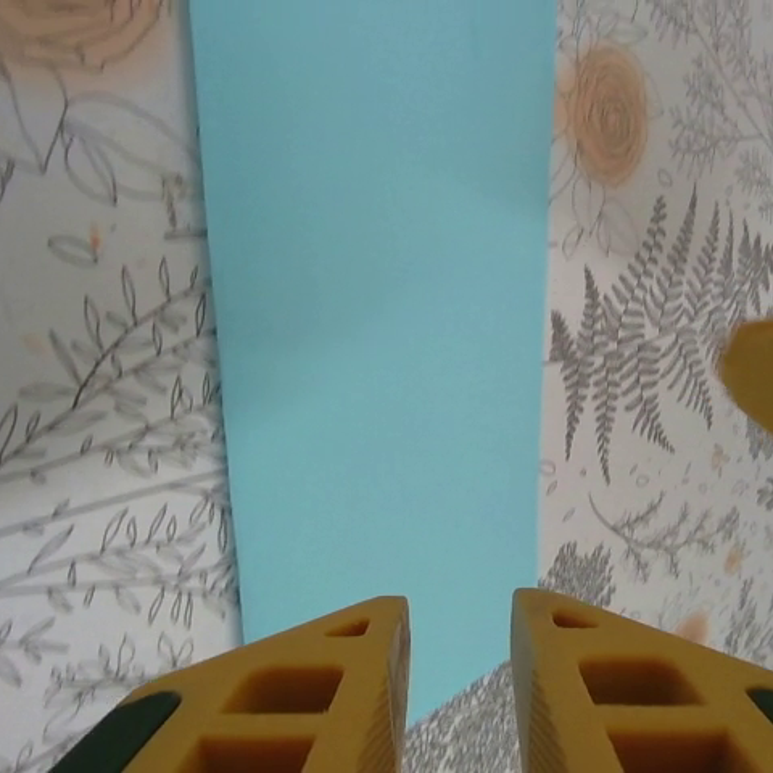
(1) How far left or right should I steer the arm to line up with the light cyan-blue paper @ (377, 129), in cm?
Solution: The arm's lateral step to align the jaws with the light cyan-blue paper is 1.8 centimetres to the left.
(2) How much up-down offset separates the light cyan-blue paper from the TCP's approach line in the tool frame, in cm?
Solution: The tool-frame vertical offset from the gripper line to the light cyan-blue paper comes out to 6.3 centimetres up.
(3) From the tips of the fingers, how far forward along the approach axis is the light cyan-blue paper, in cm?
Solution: Depth-wise, along the approach, the light cyan-blue paper lies in front of the fingers by 8.0 centimetres.
